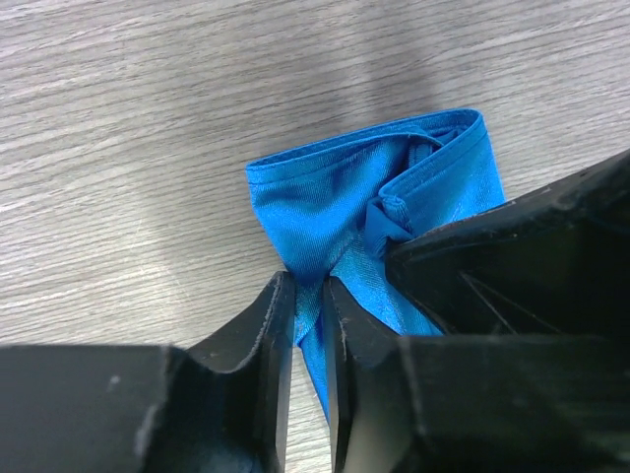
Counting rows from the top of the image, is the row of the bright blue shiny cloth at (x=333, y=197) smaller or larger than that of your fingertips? smaller
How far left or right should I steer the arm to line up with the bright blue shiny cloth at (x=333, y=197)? 1.0 cm right
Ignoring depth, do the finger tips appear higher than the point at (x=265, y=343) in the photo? yes
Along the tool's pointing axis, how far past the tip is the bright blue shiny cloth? approx. 1.9 cm
